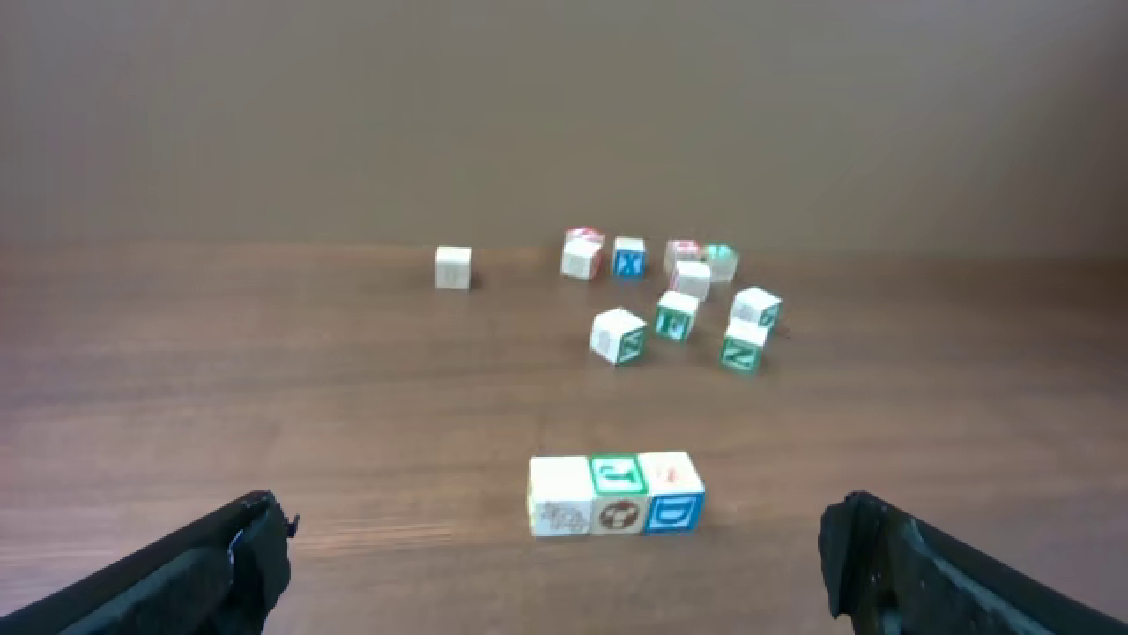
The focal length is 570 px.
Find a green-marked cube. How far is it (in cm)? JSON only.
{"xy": [675, 318], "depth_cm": 48.7}
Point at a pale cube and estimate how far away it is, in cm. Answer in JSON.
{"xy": [617, 327], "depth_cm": 44.9}
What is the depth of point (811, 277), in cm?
64.3
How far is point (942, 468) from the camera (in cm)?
38.3
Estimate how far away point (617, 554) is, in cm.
30.0
